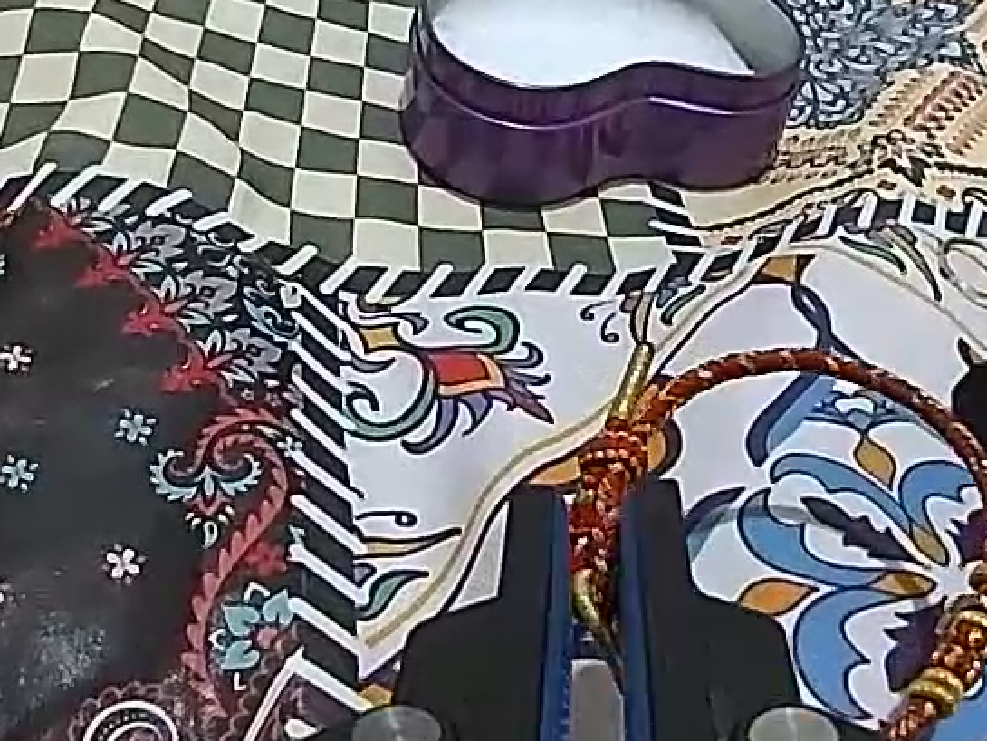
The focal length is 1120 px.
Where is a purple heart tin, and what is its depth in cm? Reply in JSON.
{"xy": [609, 78], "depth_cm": 25.4}
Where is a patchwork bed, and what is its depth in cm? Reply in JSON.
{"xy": [57, 15], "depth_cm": 24.5}
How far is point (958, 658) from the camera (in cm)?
14.5
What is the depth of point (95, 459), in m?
0.167
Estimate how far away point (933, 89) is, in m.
0.306
